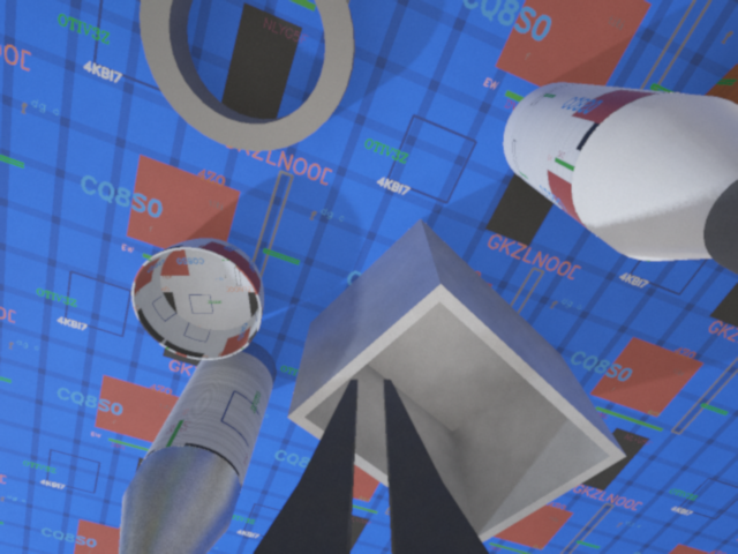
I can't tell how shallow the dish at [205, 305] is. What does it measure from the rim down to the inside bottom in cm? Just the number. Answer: 2.7
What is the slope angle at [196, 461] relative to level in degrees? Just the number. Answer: 90
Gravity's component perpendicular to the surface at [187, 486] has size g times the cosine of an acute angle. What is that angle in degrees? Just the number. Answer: 67
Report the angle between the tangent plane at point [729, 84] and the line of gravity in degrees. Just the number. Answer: 0
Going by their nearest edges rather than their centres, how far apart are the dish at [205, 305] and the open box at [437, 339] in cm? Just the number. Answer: 3.1
